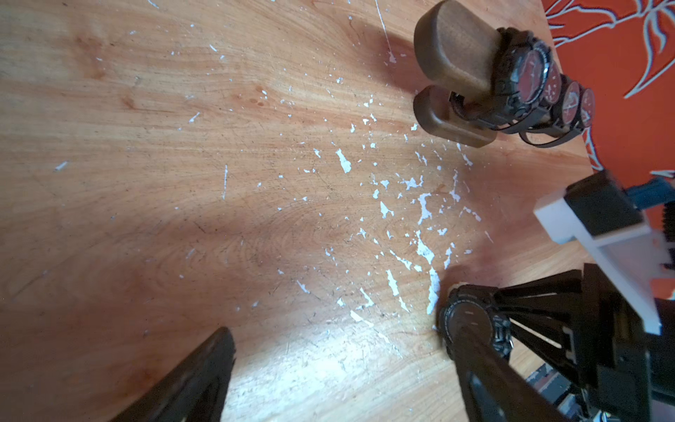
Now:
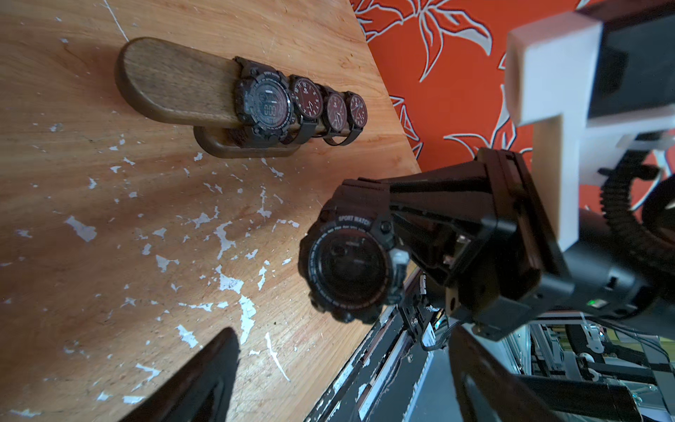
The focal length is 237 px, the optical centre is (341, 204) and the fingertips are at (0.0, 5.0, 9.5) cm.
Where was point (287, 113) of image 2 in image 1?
[538, 89]
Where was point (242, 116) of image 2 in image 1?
[501, 84]
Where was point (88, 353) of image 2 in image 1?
[336, 261]
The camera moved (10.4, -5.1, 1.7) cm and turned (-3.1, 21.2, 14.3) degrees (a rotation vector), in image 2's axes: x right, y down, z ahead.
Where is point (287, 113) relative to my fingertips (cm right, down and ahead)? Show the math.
Match in image 1: (538, 89)
Lens distortion: small
Corrected for the turn = (538, 89) rotated by (3.1, -21.2, -14.3) degrees = (396, 66)
Parallax in x = 396 - 287 = 109 px
Pixels from centre = 396 - 341 = 55 px
Depth = (focal length * move right - pixels from centre * move ahead) / parallax = (237 * 10.4 - 55 * 1.7) / 109 = (2464.8 - 93.5) / 109 = 2371.3 / 109 = 21.8 cm
Right of the camera ≈ -5.0 cm
Down from the camera ≈ -7.8 cm
Offset = (right, down, depth) - fingertips = (-5.0, -7.8, 21.8) - (0.0, 5.0, 9.5) = (-5.0, -12.8, 12.3) cm
Between the fingers? no
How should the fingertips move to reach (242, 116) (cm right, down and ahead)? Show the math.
Match in image 1: (501, 84)
Lens distortion: small
Corrected for the turn = (501, 84) rotated by (3.1, -21.2, -14.3) degrees = (368, 63)
Parallax in x = 368 - 242 = 126 px
Pixels from centre = 368 - 341 = 27 px
Depth = (focal length * move right - pixels from centre * move ahead) / parallax = (237 * 10.4 - 27 * 1.7) / 126 = (2464.8 - 45.9) / 126 = 2418.9 / 126 = 19.2 cm
Right of the camera ≈ -8.0 cm
Down from the camera ≈ -6.7 cm
Offset = (right, down, depth) - fingertips = (-8.0, -6.7, 19.2) - (0.0, 5.0, 9.5) = (-8.0, -11.7, 9.7) cm
Between the fingers? no
